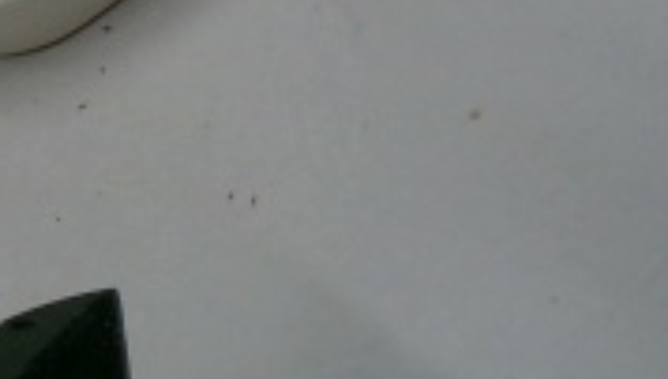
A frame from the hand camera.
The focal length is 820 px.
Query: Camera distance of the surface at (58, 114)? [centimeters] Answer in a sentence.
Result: The z-distance from the camera to the surface at (58, 114) is 17.0 centimeters.
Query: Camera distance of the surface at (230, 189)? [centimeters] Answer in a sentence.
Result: The z-distance from the camera to the surface at (230, 189) is 15.0 centimeters.
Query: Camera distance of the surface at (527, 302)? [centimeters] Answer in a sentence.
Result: The z-distance from the camera to the surface at (527, 302) is 12.5 centimeters.
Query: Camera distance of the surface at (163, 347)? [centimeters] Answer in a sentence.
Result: The z-distance from the camera to the surface at (163, 347) is 13.5 centimeters.
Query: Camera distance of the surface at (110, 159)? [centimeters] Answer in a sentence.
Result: The z-distance from the camera to the surface at (110, 159) is 16.1 centimeters.
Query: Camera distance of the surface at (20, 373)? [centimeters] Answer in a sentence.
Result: The z-distance from the camera to the surface at (20, 373) is 7.6 centimeters.
